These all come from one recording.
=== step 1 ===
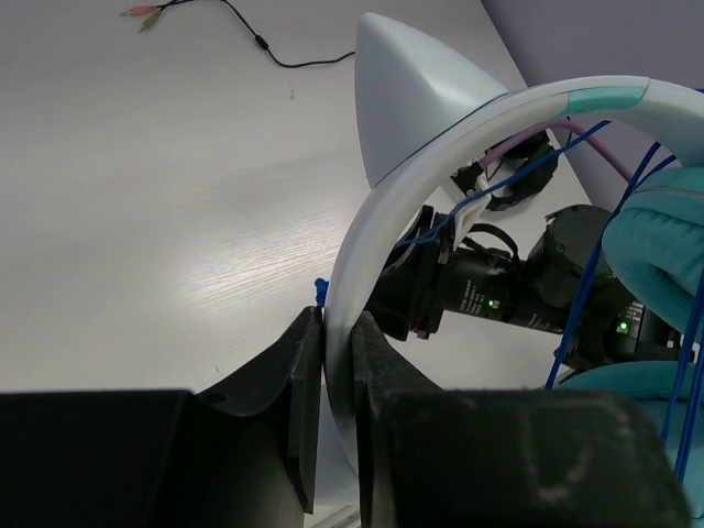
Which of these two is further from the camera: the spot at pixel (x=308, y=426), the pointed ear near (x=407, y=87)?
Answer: pointed ear near (x=407, y=87)
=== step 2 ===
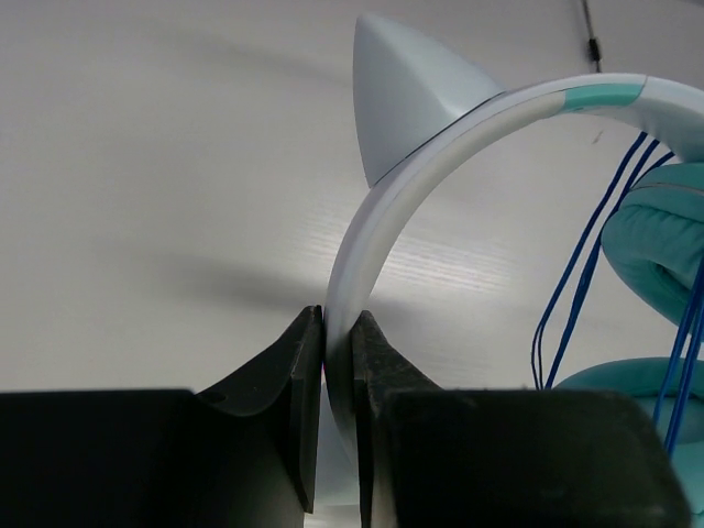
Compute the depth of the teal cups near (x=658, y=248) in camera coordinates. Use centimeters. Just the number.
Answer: 14
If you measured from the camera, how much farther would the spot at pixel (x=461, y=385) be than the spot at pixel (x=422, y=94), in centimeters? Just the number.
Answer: 22
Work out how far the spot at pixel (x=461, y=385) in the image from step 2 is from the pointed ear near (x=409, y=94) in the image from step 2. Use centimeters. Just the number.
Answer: 27
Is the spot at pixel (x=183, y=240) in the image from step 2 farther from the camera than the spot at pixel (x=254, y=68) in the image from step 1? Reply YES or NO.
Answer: NO
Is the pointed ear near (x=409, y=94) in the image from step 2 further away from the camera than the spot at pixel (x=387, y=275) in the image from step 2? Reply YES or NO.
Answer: NO
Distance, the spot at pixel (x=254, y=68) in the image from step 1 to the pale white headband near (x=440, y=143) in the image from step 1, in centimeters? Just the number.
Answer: 56
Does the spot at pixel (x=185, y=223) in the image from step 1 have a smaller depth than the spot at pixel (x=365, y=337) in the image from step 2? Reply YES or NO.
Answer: NO
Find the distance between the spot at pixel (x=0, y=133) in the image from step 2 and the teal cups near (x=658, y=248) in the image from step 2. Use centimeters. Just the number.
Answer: 39
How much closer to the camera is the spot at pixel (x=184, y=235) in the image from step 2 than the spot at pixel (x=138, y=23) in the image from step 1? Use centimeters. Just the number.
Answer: 24
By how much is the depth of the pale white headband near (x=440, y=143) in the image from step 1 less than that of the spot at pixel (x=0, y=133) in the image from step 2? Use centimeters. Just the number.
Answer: 18
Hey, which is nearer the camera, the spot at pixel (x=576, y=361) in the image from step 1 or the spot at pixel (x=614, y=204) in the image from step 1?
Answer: spot at pixel (x=576, y=361) in the image from step 1
